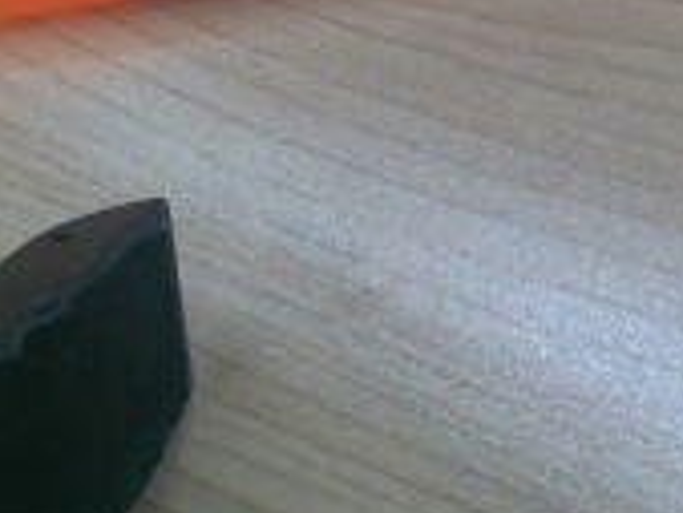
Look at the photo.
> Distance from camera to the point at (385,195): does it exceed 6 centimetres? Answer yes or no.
yes
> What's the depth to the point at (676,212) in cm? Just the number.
10.1
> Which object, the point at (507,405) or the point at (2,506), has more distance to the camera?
point at (507,405)
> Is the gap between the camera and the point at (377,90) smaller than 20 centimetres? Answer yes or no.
yes
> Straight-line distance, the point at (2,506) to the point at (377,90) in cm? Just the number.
6.7
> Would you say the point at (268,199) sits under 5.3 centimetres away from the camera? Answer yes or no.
no
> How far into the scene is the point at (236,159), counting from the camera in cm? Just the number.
11.5
